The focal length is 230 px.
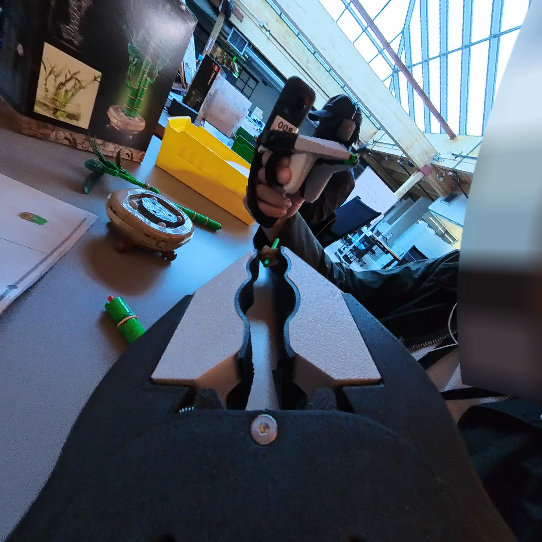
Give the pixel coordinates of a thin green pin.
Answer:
(270, 254)

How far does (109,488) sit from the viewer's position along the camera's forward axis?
42 millimetres

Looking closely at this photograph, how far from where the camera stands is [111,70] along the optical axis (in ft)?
1.10

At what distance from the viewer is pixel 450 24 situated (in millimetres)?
4623

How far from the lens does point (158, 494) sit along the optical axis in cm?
4.1

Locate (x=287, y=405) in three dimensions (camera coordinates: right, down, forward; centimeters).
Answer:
(1.9, 15.2, 25.6)

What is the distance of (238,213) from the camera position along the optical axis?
597 mm

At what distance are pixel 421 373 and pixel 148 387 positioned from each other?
0.08 metres

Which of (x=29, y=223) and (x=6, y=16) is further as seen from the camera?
(x=6, y=16)

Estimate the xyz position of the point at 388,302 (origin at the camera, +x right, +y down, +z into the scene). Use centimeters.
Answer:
(22.2, 5.9, 42.9)

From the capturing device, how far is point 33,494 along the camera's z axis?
121mm

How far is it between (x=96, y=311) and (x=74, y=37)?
0.35m

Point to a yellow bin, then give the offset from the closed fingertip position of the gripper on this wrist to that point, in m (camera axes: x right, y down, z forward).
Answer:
[202, 164], offset (-0.156, -0.229, 0.367)

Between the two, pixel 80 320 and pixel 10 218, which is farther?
pixel 10 218

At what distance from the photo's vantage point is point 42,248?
0.705 ft

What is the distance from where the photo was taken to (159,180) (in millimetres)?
477

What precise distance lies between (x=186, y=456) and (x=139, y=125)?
534mm

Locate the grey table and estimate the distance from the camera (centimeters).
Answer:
[45, 366], 15.9 centimeters

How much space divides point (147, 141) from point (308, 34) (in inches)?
255.81

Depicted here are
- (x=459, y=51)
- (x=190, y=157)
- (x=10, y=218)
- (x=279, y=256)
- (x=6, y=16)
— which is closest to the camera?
(x=279, y=256)
